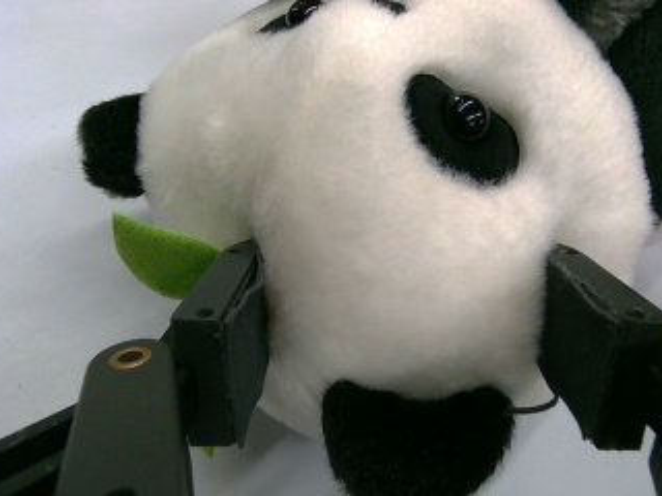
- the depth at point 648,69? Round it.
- 11 cm
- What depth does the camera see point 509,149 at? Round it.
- 11 cm
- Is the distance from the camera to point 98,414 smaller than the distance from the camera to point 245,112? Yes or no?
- yes
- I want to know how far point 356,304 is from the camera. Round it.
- 10 cm
